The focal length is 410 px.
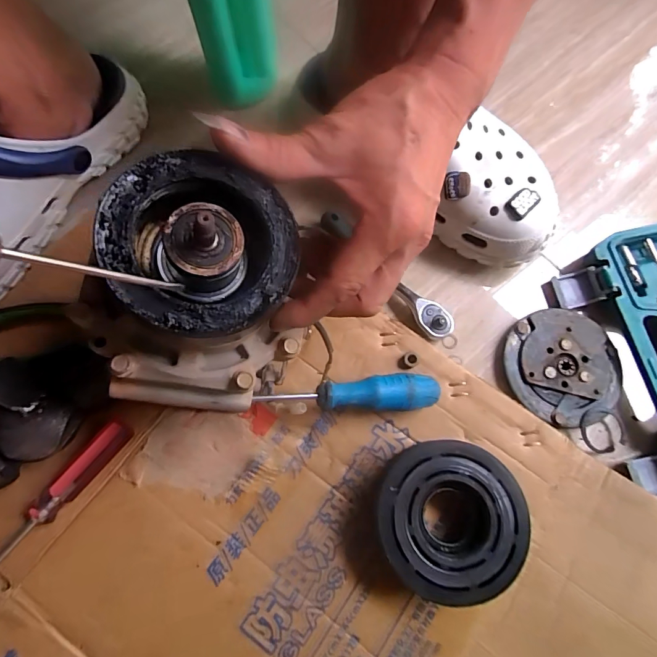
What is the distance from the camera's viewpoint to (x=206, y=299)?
202 millimetres

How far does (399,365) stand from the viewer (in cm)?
34.2

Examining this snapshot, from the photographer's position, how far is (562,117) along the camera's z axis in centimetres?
43.6

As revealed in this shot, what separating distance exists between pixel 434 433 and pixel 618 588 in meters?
0.168

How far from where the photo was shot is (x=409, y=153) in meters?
0.197

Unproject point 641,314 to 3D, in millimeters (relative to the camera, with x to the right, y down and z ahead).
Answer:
(269, -12, 351)

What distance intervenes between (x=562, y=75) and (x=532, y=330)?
0.306 m

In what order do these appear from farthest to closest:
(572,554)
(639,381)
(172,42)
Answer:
1. (172,42)
2. (639,381)
3. (572,554)

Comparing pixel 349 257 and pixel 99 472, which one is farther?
pixel 99 472

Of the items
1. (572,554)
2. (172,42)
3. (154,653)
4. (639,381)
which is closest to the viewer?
(154,653)

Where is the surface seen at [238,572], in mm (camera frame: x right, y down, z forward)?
(-65, 175, 295)

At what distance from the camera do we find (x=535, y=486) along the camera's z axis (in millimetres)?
325

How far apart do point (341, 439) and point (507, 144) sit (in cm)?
29.1

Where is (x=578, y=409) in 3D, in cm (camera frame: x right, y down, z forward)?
(21.2, 6.8, 34.8)

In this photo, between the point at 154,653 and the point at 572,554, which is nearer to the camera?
the point at 154,653

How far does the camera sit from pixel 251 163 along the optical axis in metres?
0.184

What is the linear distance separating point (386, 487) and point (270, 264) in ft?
0.606

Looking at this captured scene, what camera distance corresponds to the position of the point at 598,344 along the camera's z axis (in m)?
0.361

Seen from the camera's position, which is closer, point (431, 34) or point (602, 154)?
point (431, 34)

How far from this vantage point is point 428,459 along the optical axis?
29.1 cm

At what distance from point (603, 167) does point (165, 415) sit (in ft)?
1.571

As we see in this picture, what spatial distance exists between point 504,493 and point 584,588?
3.95 inches

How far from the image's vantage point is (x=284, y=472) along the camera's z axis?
1.042ft
